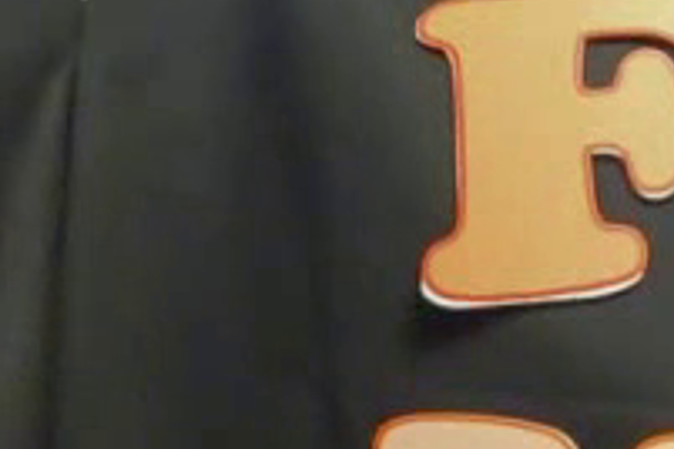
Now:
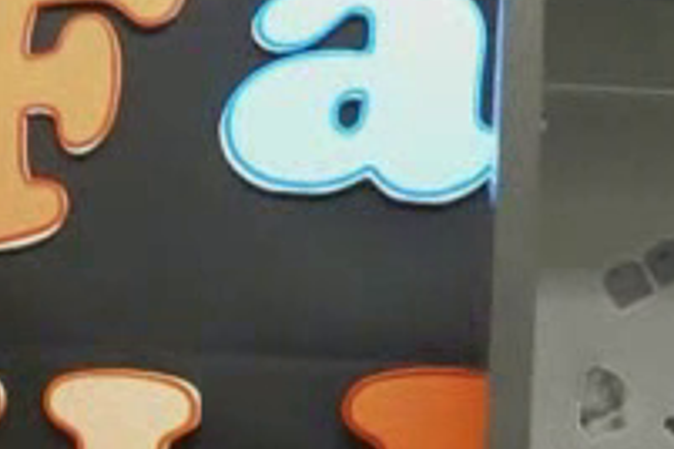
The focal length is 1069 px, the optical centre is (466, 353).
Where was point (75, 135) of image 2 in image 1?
[649, 179]
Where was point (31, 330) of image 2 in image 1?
[598, 387]
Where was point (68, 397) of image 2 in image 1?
out of view
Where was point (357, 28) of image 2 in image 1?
out of view
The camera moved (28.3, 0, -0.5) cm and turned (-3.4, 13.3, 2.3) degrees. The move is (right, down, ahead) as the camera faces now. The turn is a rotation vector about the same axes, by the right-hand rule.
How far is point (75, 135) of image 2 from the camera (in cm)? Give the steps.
In image 1: (649, 179)
Lens distortion: too large to triangulate
Depth ≈ 88.0 cm
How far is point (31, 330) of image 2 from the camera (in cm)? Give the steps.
In image 1: (598, 387)
Lens distortion: too large to triangulate
Depth ≈ 84.8 cm
